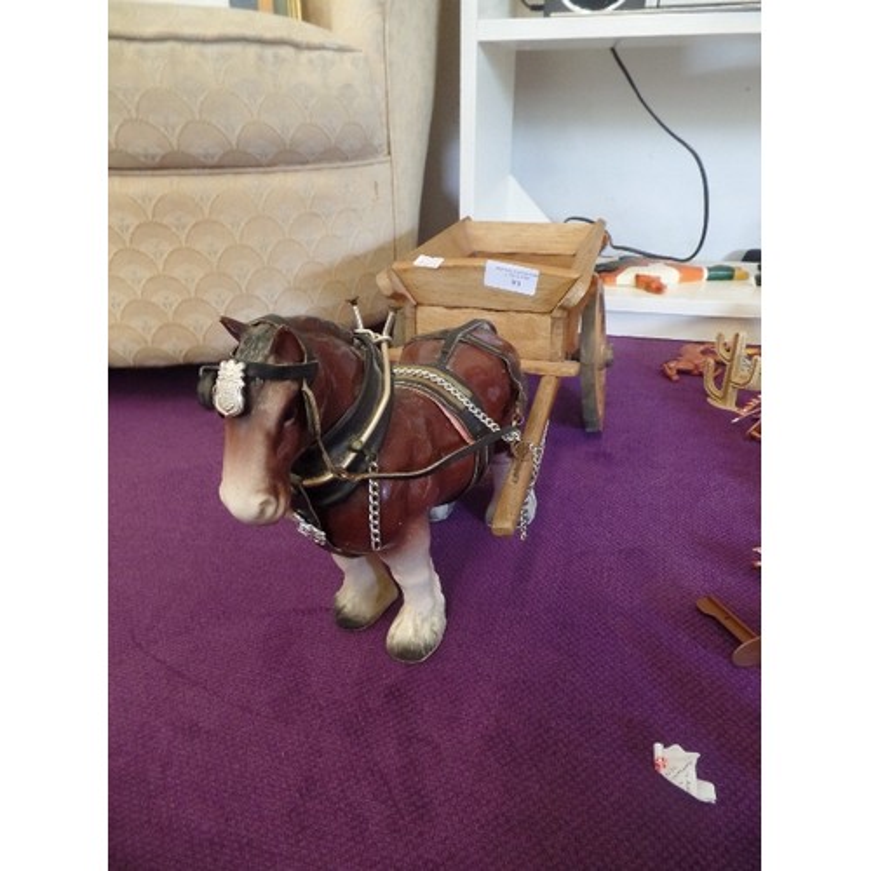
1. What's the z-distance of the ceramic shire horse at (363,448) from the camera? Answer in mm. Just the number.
792
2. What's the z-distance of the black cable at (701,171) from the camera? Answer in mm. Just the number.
1623
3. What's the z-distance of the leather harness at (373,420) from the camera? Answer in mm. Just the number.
799
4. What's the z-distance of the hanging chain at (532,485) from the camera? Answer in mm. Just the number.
976
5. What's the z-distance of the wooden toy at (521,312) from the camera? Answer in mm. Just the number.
1075
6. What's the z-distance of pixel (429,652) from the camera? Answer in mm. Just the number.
894
